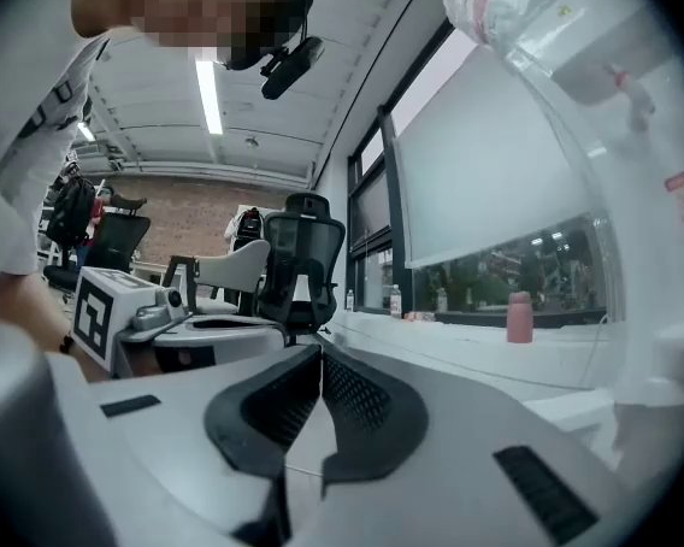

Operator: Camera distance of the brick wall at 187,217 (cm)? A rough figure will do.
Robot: 253 cm
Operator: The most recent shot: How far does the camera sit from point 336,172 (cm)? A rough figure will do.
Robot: 242 cm
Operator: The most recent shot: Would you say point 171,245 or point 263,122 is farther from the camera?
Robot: point 171,245
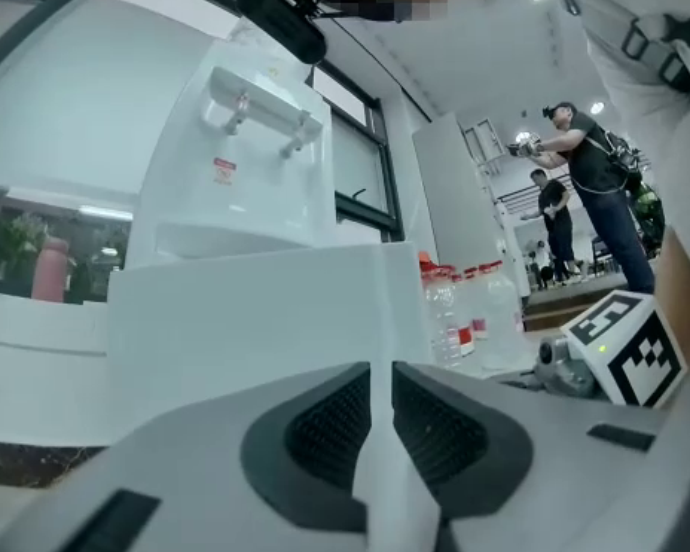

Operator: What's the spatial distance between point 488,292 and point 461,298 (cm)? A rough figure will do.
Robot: 27 cm
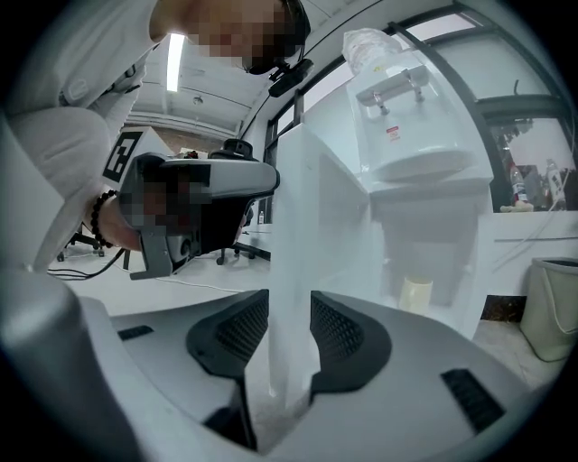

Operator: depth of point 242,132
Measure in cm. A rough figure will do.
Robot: 297 cm
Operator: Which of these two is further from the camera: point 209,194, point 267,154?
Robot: point 267,154
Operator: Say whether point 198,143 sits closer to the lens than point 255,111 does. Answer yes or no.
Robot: no
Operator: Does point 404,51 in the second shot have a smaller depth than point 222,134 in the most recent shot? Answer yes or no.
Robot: yes
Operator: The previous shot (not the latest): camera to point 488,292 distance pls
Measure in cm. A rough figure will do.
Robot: 93 cm
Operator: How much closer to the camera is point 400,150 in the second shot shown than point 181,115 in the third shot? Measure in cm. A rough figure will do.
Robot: 55 cm
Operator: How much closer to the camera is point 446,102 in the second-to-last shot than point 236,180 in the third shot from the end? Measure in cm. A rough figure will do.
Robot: 64 cm
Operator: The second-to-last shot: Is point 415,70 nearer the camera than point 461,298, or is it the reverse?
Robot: point 461,298
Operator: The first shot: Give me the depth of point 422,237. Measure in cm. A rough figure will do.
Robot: 126 cm
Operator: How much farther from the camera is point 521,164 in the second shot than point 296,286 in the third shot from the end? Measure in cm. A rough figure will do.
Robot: 431 cm
